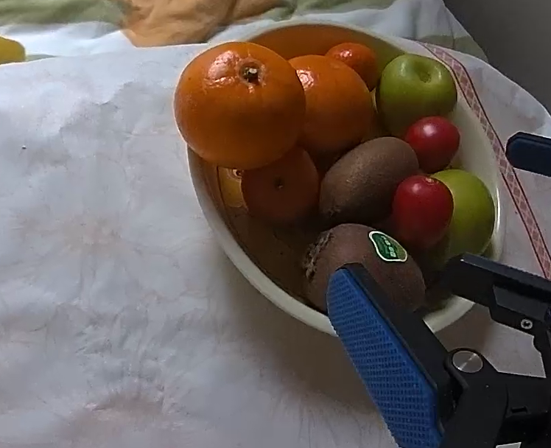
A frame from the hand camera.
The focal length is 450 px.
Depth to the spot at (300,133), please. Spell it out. twenty centimetres
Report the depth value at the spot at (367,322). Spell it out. ten centimetres
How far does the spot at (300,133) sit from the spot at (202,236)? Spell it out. seven centimetres
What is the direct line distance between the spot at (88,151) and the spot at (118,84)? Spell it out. five centimetres
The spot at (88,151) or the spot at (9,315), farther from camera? the spot at (88,151)
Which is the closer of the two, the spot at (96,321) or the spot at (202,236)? the spot at (96,321)
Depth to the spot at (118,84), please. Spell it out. twenty-five centimetres
